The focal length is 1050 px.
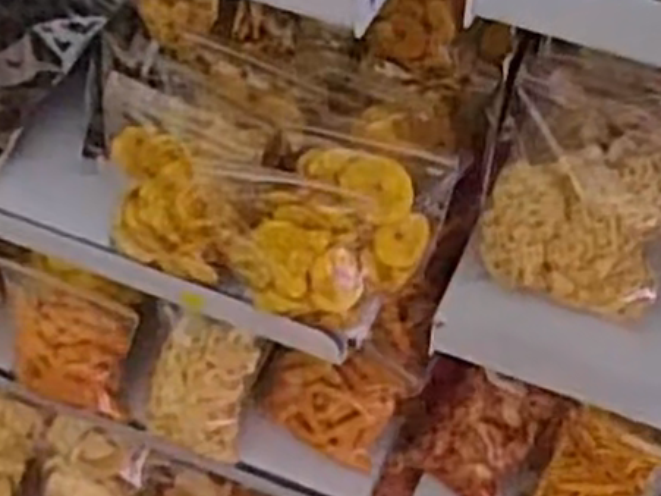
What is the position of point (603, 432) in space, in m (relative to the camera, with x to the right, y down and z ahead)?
(0.231, 0.156, 0.885)

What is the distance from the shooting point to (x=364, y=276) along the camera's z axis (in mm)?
721

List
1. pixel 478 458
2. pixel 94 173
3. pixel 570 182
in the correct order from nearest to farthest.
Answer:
1. pixel 570 182
2. pixel 94 173
3. pixel 478 458

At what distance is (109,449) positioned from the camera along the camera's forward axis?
1.243 metres

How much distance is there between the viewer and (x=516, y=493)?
966 millimetres

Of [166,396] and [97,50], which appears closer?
[97,50]

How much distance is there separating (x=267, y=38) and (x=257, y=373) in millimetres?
356

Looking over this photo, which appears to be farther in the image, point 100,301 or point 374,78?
point 100,301

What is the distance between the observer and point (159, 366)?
3.259 ft

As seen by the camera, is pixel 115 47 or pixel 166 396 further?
pixel 166 396

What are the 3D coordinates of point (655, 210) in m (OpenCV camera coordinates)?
(0.210, -0.024, 0.670)

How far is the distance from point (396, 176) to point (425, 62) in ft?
0.345

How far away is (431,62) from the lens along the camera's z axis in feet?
2.492

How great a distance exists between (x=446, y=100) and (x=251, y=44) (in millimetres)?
150

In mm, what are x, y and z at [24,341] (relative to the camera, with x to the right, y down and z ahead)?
(-288, 88, 1009)

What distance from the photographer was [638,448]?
873 mm

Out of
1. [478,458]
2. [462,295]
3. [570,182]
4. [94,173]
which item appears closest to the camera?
[570,182]

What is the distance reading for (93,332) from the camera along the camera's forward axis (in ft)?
3.238

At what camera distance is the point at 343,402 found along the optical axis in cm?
95.5

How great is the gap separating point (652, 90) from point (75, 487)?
2.877ft

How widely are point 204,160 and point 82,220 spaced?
0.186 meters

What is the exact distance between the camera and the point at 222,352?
0.961 metres

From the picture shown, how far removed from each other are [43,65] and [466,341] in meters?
0.385
